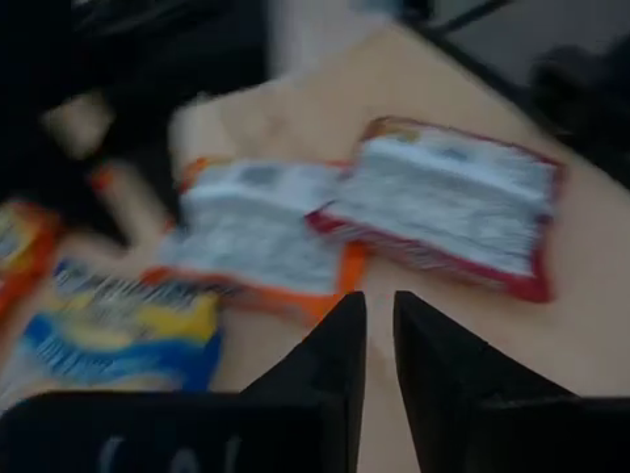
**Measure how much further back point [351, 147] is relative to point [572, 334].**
0.114 m

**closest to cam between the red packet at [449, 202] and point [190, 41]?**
point [190, 41]

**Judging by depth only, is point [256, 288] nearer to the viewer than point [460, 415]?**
no

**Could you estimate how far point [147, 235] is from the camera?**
0.344 m

